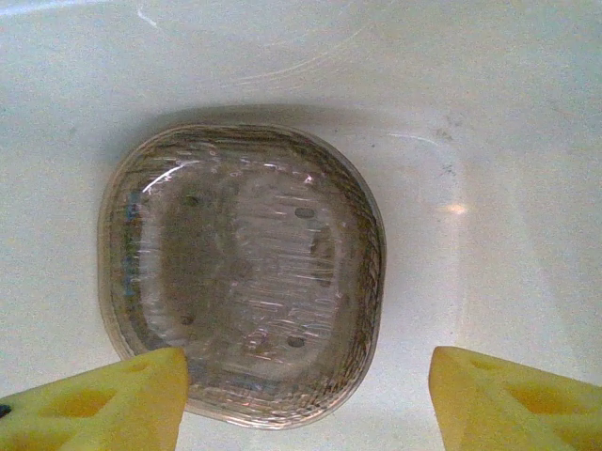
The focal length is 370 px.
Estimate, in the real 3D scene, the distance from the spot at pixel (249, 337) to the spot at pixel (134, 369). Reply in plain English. Straight line: 13.0 cm.
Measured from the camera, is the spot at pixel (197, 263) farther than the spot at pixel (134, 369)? yes
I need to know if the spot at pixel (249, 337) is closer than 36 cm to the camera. yes
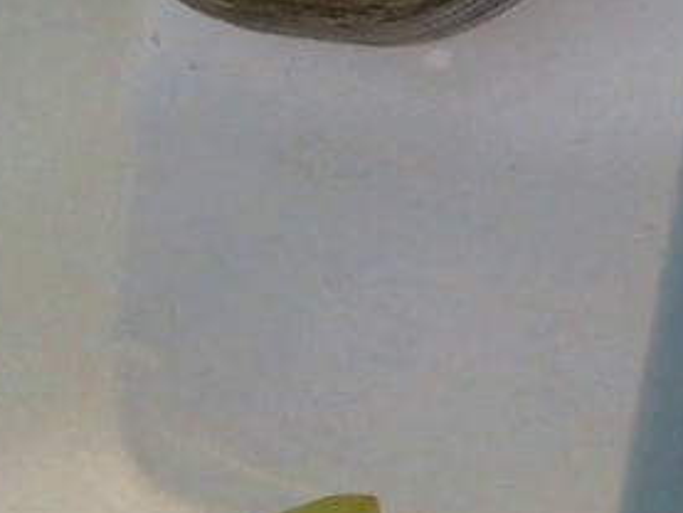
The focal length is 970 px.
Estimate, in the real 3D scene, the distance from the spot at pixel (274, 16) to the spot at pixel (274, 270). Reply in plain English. Straight line: 7.0 cm.
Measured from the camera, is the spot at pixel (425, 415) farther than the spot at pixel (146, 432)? no
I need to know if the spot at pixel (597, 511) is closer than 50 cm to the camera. yes
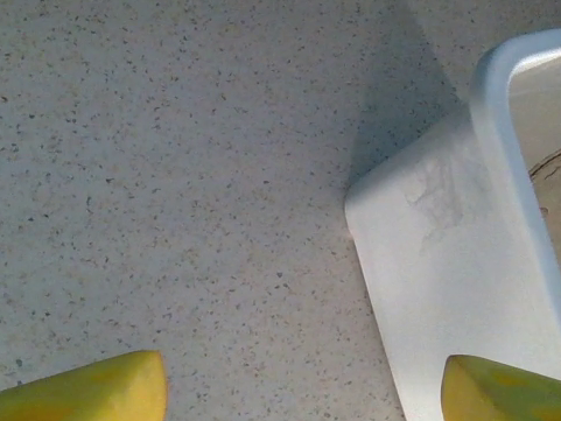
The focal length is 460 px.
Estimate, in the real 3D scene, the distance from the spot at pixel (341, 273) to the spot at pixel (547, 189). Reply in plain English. Straight line: 20.5 cm.
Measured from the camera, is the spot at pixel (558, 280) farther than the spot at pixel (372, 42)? no
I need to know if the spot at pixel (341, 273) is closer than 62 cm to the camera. yes
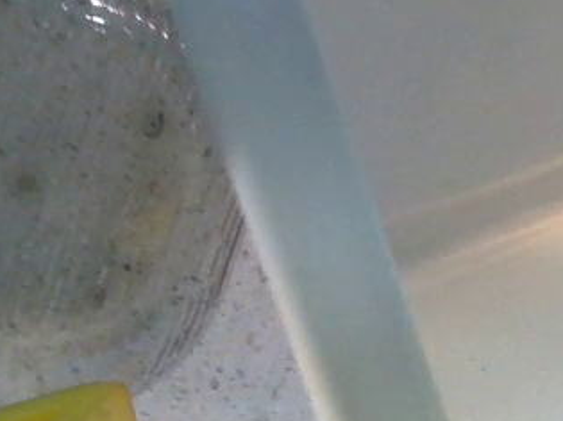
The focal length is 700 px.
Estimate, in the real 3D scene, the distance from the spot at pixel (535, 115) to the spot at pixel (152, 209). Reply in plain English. Straight line: 15.0 cm.
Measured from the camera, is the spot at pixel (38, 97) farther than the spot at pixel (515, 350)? no
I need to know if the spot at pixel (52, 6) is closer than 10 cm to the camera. no
